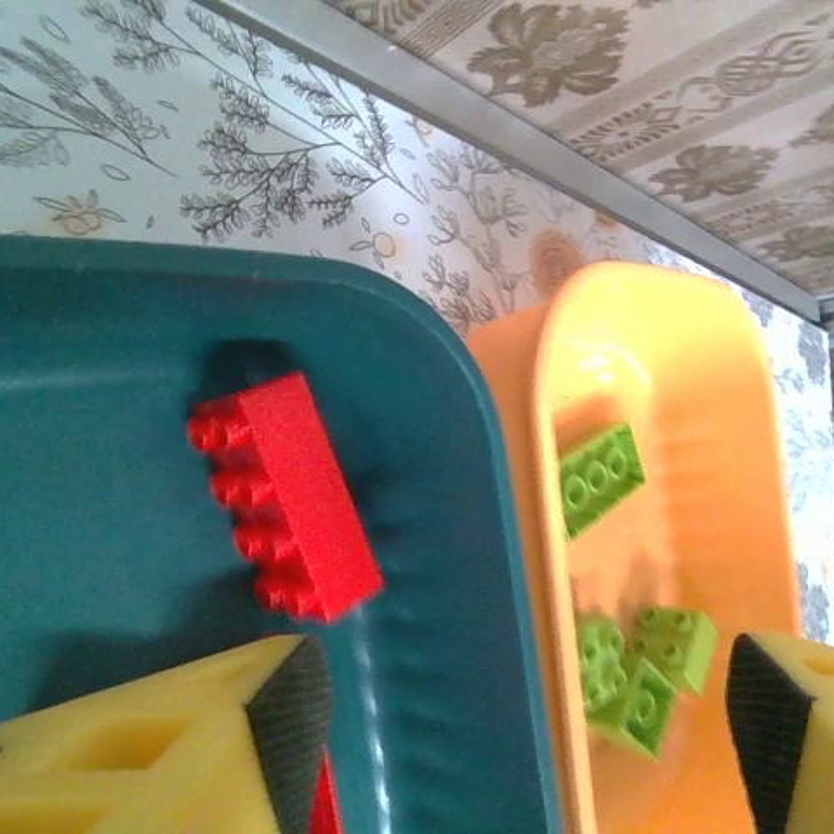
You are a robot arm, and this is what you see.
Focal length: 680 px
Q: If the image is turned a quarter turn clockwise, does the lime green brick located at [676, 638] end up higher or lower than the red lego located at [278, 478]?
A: lower
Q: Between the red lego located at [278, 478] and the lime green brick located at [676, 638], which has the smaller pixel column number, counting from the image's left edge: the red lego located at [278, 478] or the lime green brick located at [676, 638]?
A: the red lego
